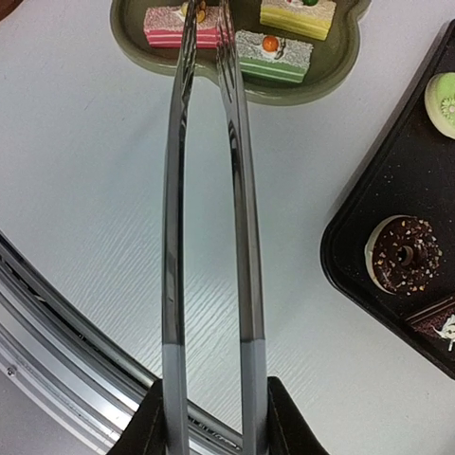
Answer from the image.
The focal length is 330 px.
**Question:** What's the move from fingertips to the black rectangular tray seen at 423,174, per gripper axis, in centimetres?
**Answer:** 19.6 cm right, then 1.5 cm up, then 19.8 cm forward

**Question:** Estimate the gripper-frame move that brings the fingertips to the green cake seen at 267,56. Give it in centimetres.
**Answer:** 4.2 cm right, then 10.7 cm up, then 21.4 cm forward

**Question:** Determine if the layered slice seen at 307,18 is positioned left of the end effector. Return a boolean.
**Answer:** false

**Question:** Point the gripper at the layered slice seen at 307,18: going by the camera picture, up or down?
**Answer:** up

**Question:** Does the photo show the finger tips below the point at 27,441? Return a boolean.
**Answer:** false

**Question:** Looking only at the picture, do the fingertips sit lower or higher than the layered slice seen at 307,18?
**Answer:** lower

